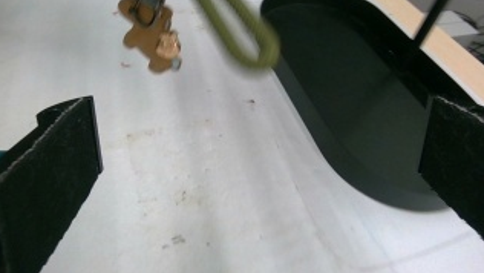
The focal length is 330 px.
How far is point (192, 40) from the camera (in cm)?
38.4
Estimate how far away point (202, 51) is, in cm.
37.3
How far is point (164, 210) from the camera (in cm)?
24.4
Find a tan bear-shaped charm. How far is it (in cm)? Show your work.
Pixel: (150, 37)
Endpoints: (125, 38), (169, 30)
Span in pixels = sqrt((169 - 125)**2 + (38 - 30)**2) = 45 px
True span ~ 2.9 cm
Distance = focal length * true span / span in pixels = 330 * 2.9 / 45 = 21.3 cm
